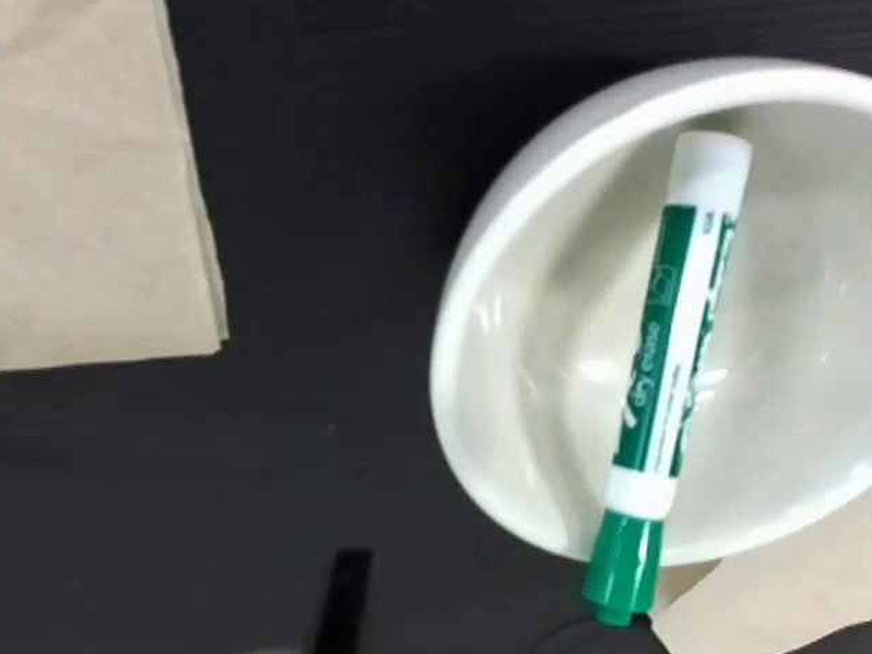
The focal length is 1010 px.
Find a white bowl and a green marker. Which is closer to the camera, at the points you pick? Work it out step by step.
White bowl: at (864, 277), depth ≈ 25.2 cm
Green marker: at (709, 166), depth ≈ 22.7 cm
Comparison: 22.7 < 25.2
Answer: green marker
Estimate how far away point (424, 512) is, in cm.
32.7
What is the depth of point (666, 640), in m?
0.379
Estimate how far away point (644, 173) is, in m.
0.253
